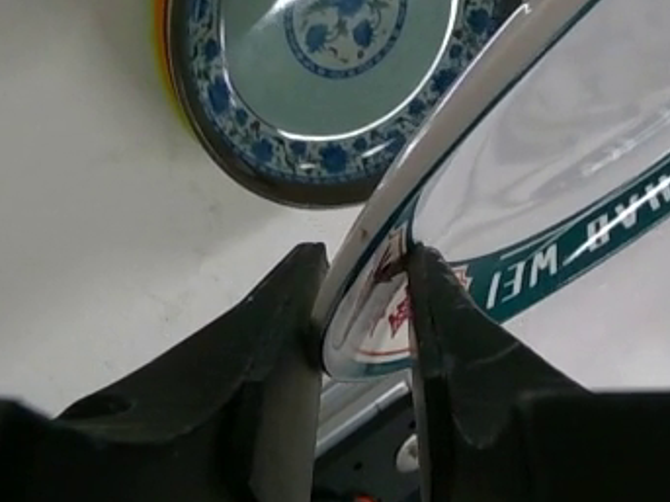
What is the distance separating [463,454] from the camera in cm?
6.3

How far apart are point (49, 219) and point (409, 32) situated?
157 mm

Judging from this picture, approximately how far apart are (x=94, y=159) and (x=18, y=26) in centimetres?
5.6

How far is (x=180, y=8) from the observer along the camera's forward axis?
0.243 meters

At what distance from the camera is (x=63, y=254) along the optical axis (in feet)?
1.009

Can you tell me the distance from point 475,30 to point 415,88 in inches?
1.41

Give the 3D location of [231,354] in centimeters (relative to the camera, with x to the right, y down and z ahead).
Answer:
(-1.2, 1.2, 9.3)

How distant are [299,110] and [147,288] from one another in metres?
0.103

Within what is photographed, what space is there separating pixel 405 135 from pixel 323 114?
42 mm

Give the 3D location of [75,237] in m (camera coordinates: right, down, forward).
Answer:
(-0.101, -0.006, 0.307)

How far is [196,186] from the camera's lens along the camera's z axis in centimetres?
32.1

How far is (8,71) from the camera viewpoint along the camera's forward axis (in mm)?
265

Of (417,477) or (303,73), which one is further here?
(417,477)

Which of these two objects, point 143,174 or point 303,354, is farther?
point 143,174

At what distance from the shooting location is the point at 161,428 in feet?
0.217

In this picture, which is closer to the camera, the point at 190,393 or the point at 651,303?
the point at 190,393

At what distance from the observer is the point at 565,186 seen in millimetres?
184

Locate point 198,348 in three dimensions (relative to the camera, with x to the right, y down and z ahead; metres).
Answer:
(-0.016, 0.012, 0.096)

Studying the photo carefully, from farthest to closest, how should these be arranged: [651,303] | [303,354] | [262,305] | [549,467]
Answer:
[651,303], [303,354], [262,305], [549,467]

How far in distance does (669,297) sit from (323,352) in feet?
1.599

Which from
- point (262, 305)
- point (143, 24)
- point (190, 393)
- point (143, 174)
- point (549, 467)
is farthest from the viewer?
point (143, 174)

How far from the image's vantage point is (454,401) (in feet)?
0.252

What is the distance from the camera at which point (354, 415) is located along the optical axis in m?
0.445
